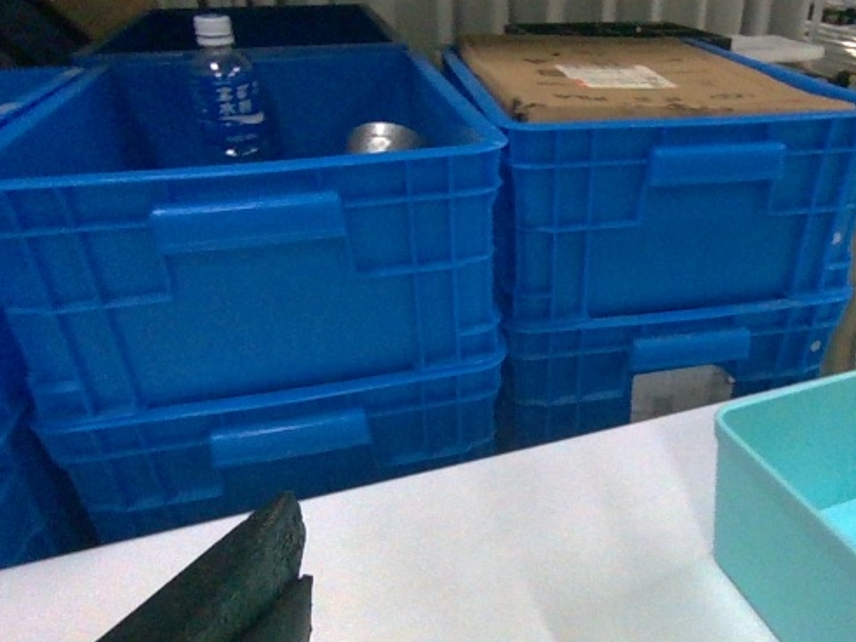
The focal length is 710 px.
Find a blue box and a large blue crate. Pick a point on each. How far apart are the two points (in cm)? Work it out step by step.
Blue box: pixel (148, 472), depth ≈ 47.8 cm
Large blue crate: pixel (160, 280), depth ≈ 41.8 cm
Gap in the image plane ≈ 13.2 cm
Depth gap = 47.8 - 41.8 = 6.0 cm
Distance = sqrt(gap in the image plane^2 + depth gap^2) = sqrt(13.2^2 + 6.0^2) = 14.5 cm
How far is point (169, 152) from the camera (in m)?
0.747
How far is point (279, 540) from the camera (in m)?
0.090
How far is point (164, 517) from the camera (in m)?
0.500
